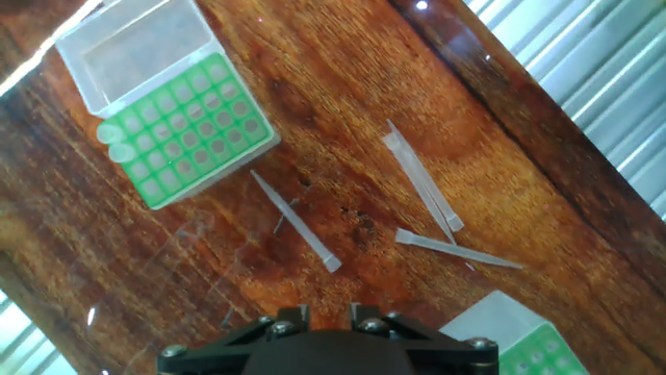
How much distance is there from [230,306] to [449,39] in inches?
15.58

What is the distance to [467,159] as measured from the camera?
21.49 inches

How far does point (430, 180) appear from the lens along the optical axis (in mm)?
546

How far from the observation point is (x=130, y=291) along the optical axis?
0.539 m

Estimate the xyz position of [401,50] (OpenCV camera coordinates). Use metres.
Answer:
(0.074, -0.150, 0.535)

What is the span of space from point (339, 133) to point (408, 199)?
11.0 centimetres

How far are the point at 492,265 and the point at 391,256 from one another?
120 millimetres

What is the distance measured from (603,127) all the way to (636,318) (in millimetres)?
233

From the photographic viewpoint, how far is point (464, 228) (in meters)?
0.551

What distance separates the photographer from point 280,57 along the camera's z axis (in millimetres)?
529

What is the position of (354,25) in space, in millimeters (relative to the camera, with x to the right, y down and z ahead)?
(20, -177, 530)

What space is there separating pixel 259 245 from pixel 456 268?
231mm

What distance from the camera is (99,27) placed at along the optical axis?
51.5cm

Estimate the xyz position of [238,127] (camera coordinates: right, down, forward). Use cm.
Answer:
(-8.3, -4.7, 40.1)

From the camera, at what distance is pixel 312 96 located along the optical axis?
1.752 ft

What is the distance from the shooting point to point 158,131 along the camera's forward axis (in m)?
0.397

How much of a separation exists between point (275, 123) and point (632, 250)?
1.465 ft

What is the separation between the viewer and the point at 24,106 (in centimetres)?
52.1
